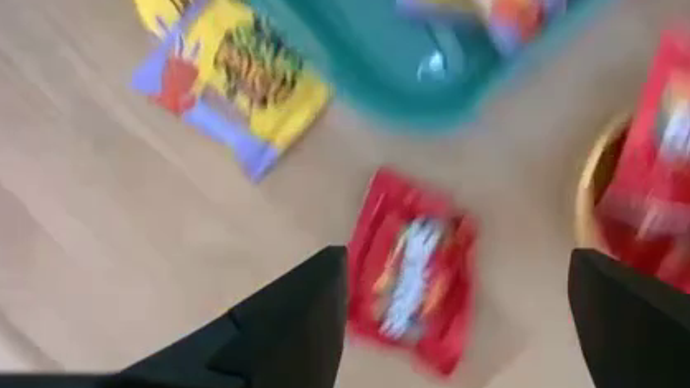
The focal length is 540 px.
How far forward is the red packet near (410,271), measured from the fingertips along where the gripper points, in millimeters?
119
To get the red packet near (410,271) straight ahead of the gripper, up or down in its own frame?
down
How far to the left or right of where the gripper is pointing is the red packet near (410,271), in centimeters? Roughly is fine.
left 1
